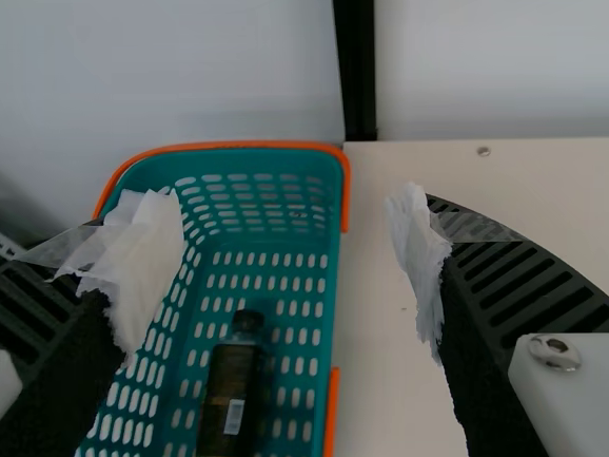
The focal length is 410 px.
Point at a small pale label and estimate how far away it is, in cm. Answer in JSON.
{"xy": [234, 417], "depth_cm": 43.6}
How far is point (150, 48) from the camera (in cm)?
50.9
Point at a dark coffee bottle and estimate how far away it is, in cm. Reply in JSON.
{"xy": [223, 385], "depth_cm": 45.6}
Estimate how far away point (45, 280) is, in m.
0.090
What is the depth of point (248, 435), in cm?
44.3
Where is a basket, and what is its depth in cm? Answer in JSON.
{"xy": [332, 280], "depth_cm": 36.2}
